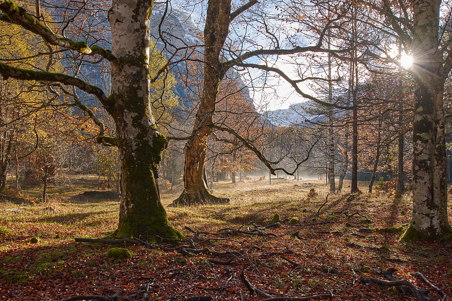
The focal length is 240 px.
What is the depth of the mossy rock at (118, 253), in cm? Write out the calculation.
Opposite edges: (107, 252), (131, 254)
True size ≈ 36.9 cm
Size in pixels = √((131 - 107)² + (254 - 252)²) = 24 px
Distance = focal length · true size / size in pixels = 240 · 36.9 / 24 = 369.0 cm
